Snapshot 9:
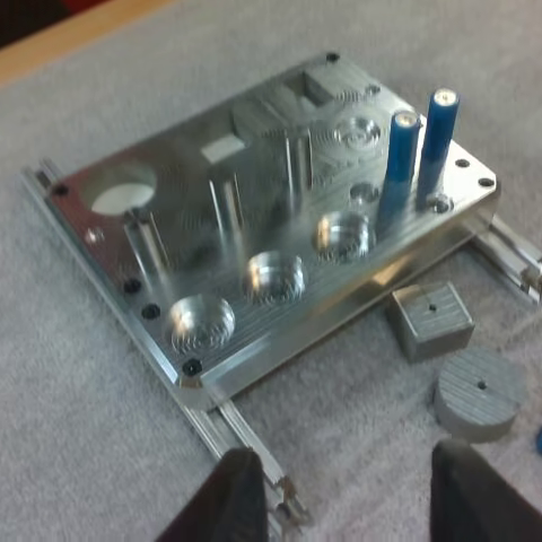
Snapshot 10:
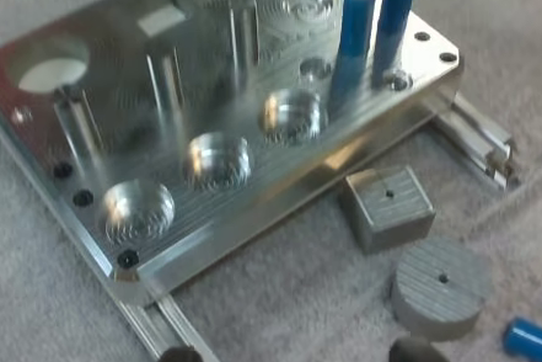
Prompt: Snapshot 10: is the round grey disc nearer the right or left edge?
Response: Right.

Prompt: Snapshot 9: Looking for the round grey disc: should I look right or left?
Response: Right.

